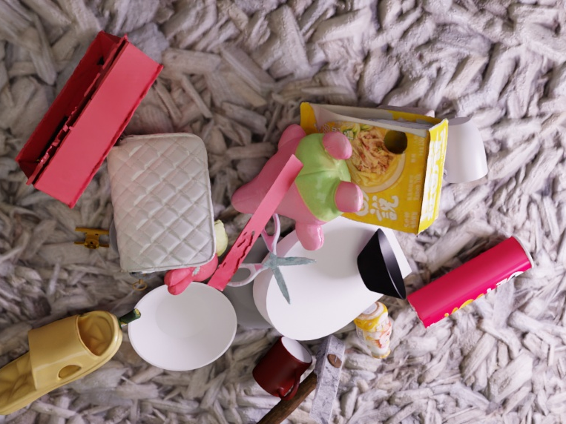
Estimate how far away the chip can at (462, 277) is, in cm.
121.6
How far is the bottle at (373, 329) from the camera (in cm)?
122.0
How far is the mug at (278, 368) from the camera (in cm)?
118.9
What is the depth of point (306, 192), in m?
0.95
